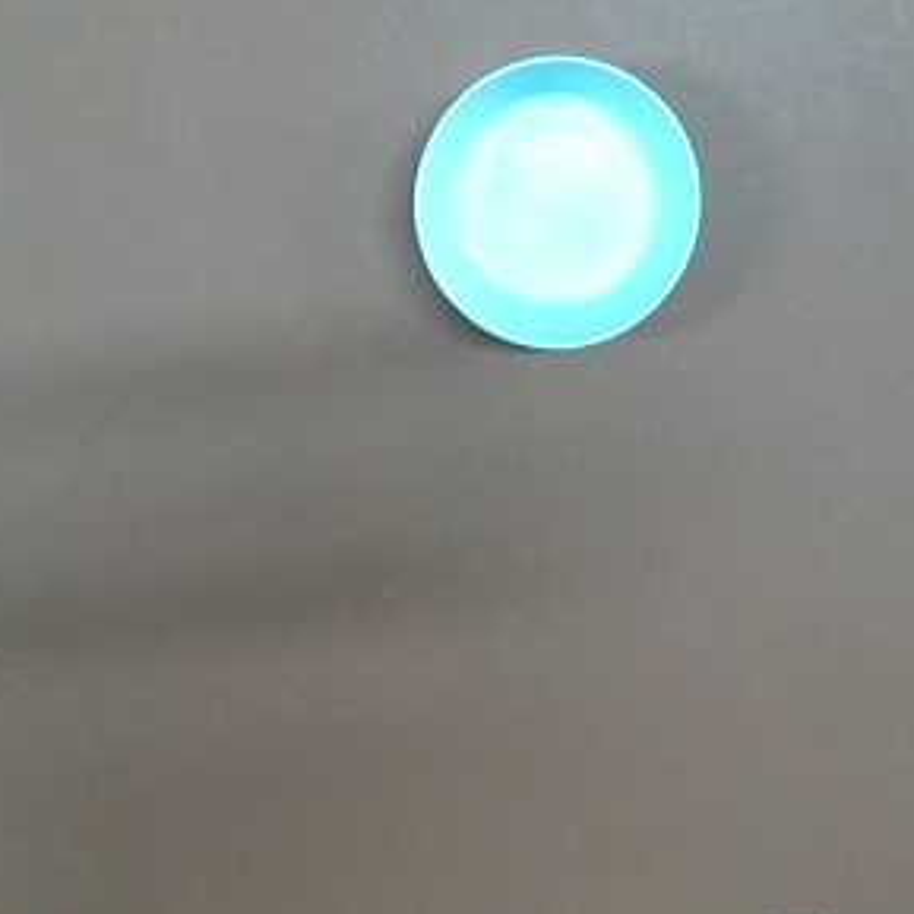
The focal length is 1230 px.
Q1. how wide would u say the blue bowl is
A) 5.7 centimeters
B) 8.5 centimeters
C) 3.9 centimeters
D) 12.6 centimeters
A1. D)

